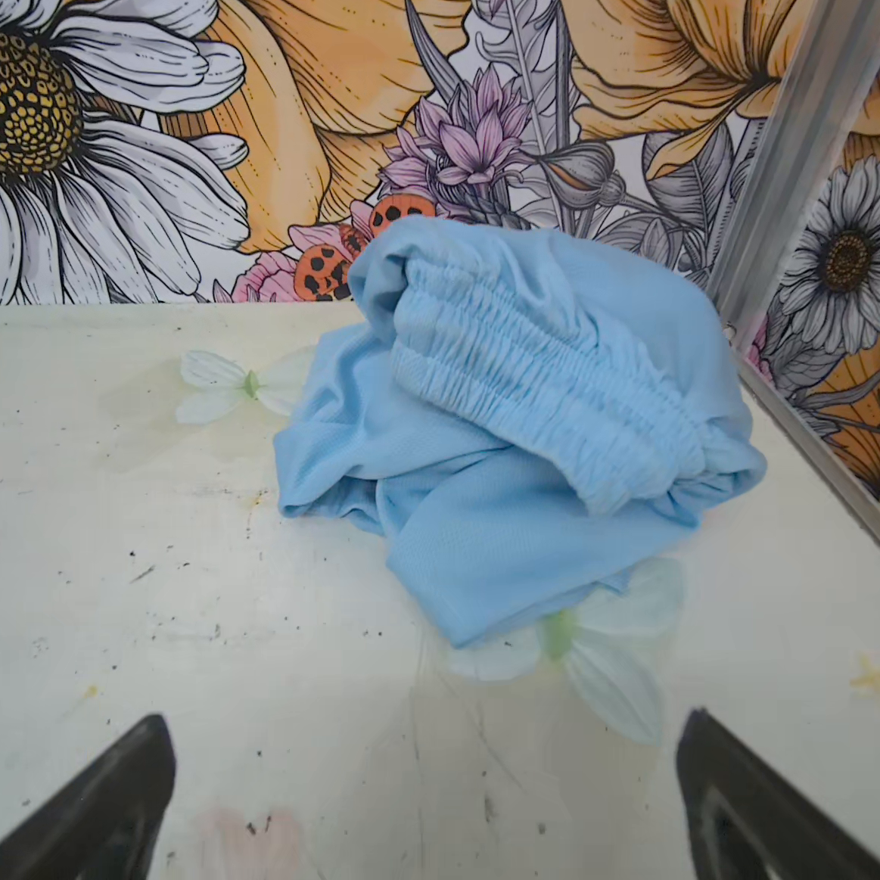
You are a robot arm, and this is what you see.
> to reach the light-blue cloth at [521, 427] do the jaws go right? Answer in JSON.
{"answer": true}
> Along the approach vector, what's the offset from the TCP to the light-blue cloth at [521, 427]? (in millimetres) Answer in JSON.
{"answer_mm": 112}
